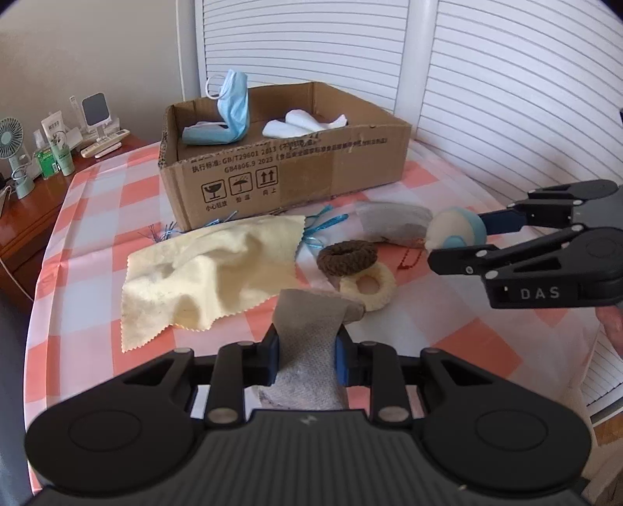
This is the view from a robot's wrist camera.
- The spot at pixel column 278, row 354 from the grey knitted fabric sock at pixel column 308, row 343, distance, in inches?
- The real-world distance between the spot at pixel column 278, row 354 and the grey knitted fabric sock at pixel column 308, row 343 is approximately 0.6 inches.
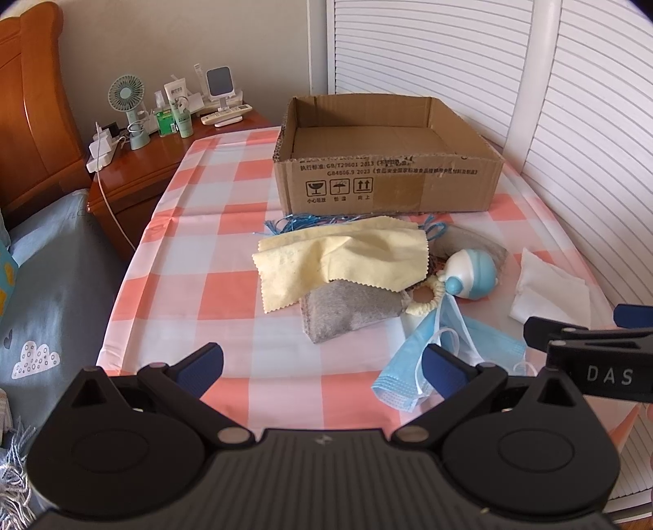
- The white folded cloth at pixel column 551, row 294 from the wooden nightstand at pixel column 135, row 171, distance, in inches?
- The real-world distance between the white folded cloth at pixel column 551, row 294 and the wooden nightstand at pixel column 135, row 171 is approximately 30.6 inches.
